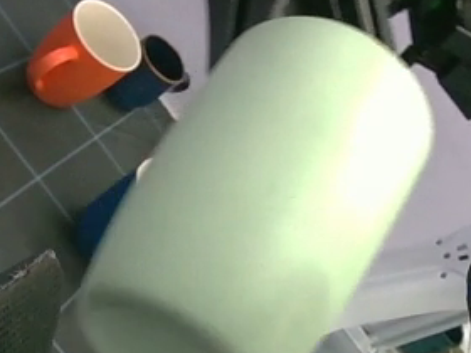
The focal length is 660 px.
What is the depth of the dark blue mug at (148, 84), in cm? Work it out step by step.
Actual size ≈ 8.5 cm
Edge pixels: (132, 108), (174, 49)
Apparent size = √((174 − 132)² + (108 − 49)²) = 72 px
Distance from the camera = focal length × actual size ÷ apparent size = 660 × 8.5 ÷ 72 = 77.9 cm
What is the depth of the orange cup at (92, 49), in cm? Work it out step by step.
Actual size ≈ 11.7 cm
Edge pixels: (43, 99), (124, 18)
Apparent size = √((124 − 43)² + (99 − 18)²) = 115 px
Distance from the camera = focal length × actual size ÷ apparent size = 660 × 11.7 ÷ 115 = 67.1 cm
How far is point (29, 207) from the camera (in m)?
0.625
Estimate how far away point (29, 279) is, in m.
0.130
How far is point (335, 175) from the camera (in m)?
0.171
